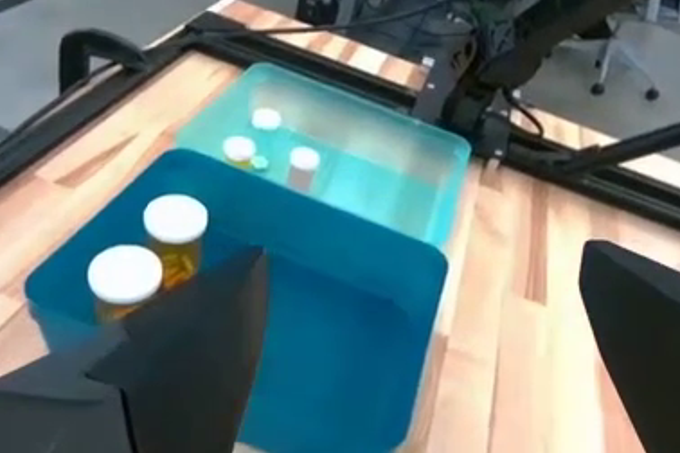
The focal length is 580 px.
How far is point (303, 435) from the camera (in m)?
0.354
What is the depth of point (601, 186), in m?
0.746
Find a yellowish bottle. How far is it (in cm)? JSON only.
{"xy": [177, 213], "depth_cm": 43.9}
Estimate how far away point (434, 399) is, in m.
0.452
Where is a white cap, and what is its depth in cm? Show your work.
Position in the image: (125, 270)
Endpoints: (89, 275), (161, 275)
Apparent size = 161 - 89 = 72 px
True size ≈ 4.4 cm
Distance = focal length × true size / apparent size = 580 × 4.4 / 72 = 35.4 cm
